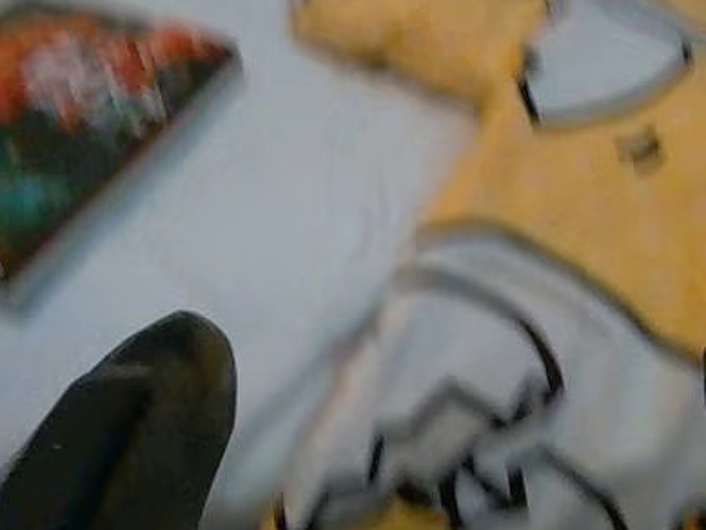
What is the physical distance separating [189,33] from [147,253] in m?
0.166

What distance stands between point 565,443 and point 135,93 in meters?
0.272

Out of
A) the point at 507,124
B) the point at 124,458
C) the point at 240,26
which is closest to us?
the point at 124,458

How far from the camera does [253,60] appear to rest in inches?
17.29

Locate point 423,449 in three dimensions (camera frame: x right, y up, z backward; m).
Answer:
(0.028, -0.073, -0.291)

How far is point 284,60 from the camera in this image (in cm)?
44.4

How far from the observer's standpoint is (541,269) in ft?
1.046

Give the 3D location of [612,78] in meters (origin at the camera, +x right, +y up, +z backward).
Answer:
(0.133, 0.096, -0.372)

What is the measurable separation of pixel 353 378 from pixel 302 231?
0.082 meters

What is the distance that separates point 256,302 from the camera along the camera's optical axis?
12.54 inches

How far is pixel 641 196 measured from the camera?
0.337 metres

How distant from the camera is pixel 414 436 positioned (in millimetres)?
291

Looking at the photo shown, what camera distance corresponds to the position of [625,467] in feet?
0.991

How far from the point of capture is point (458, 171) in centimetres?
34.7

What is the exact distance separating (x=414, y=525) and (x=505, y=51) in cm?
25.3

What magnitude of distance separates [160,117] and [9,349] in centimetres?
13.9

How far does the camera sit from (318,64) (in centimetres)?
44.6

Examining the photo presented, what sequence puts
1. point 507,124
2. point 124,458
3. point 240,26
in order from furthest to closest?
point 240,26
point 507,124
point 124,458

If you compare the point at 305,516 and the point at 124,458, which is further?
the point at 305,516

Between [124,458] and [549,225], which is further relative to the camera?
[549,225]

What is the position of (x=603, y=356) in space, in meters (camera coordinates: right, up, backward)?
(0.107, -0.039, -0.307)
